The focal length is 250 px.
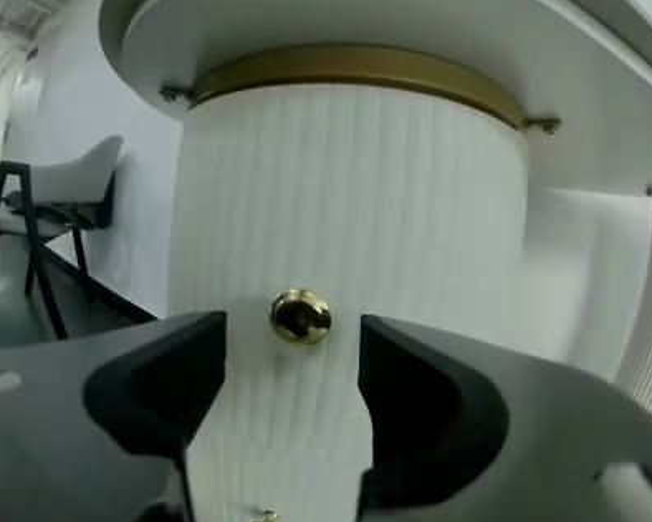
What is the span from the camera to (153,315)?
85.2cm

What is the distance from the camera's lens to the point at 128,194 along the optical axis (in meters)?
0.794

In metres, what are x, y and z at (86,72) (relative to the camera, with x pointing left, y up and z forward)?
(1.380, 0.997, 0.764)

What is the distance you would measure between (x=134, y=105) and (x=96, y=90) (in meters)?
0.441

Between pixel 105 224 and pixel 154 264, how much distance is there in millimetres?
335

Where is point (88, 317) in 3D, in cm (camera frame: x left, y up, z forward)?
(99.4, -31.1, 82.6)

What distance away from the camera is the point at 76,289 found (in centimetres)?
95.5

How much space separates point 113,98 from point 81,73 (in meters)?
0.562

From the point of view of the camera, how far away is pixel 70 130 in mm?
856

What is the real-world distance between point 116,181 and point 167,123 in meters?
0.377

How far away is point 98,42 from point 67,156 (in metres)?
0.725

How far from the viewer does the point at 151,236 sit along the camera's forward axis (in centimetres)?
79.4

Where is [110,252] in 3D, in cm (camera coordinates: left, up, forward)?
(93.5, -1.7, 87.4)

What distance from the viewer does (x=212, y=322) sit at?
84mm

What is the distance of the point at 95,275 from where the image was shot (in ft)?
3.065

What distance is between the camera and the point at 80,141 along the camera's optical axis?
0.841 meters

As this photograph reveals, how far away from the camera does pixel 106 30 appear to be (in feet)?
0.284

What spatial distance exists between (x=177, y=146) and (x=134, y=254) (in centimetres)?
47.1
